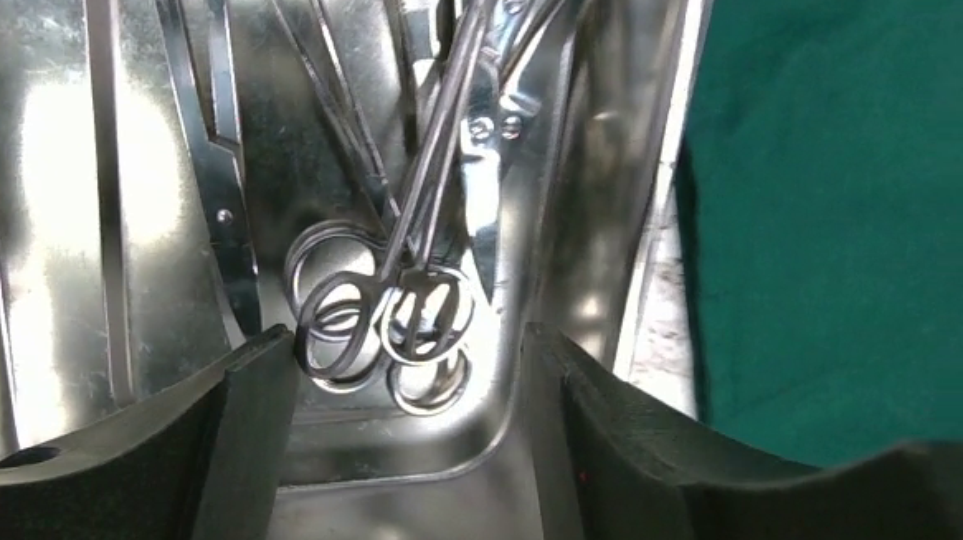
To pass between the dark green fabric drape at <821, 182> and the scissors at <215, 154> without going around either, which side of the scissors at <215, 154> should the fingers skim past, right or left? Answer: Right
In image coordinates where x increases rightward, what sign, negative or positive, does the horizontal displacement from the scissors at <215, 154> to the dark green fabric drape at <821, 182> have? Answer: Positive
